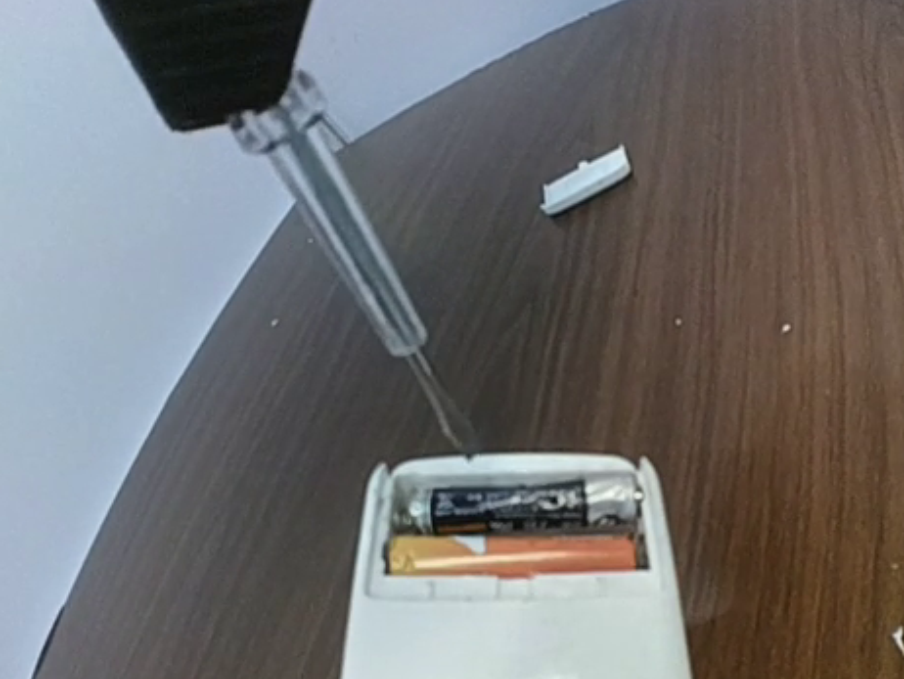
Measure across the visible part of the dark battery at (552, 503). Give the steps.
Physical span ≈ 4.4 cm
Opposite edges: (398, 503), (638, 503)
Span in the image = 638 − 398 = 240 px
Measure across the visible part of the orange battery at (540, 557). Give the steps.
Physical span ≈ 4.2 cm
Opposite edges: (388, 557), (634, 557)
Span in the image = 634 − 388 = 246 px
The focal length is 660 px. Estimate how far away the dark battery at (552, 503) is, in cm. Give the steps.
Distance = focal length × physical span ÷ span in the image = 660 × 4.4 ÷ 240 = 12.1 cm
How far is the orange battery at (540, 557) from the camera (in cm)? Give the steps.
Distance = focal length × physical span ÷ span in the image = 660 × 4.2 ÷ 246 = 11.3 cm
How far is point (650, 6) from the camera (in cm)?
44.9
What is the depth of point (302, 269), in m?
0.525
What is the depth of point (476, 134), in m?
0.473
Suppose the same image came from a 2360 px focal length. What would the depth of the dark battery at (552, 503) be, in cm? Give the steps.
Distance = focal length × physical span ÷ span in the image = 2360 × 4.4 ÷ 240 = 43.3 cm
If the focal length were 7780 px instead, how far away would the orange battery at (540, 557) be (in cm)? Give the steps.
Distance = focal length × physical span ÷ span in the image = 7780 × 4.2 ÷ 246 = 132.8 cm
